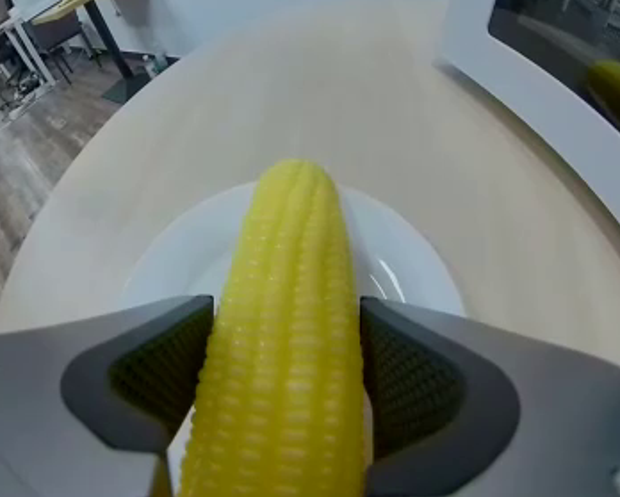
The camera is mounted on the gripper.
> Estimate the camera's range to the small white plate at (416, 255). In cm, please. Leave out the unit.
12.5
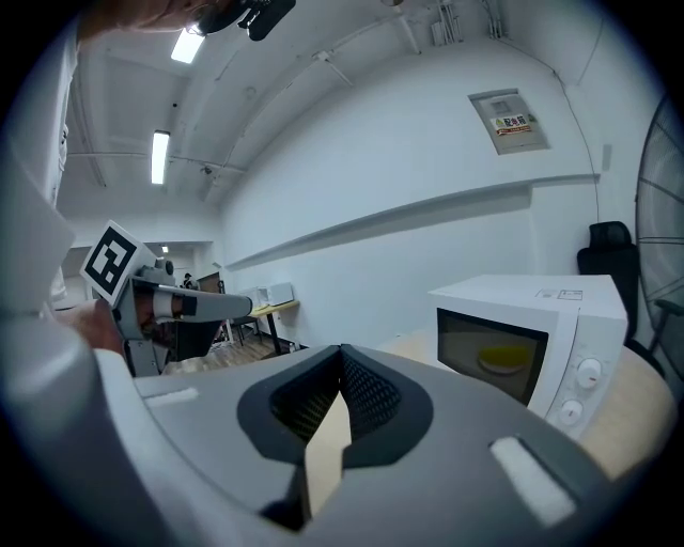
> Estimate the camera's range to the spot at pixel (245, 234). In cm, please. Leave out the unit.
244.2
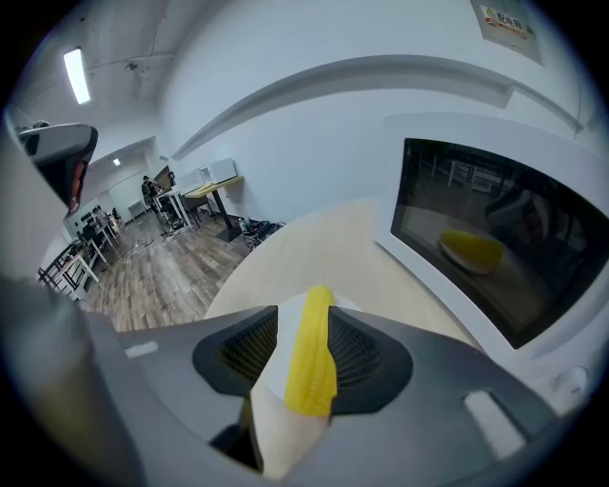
> Estimate the camera's range to the spot at pixel (185, 238). In cm, please. Leave out the unit.
204.2
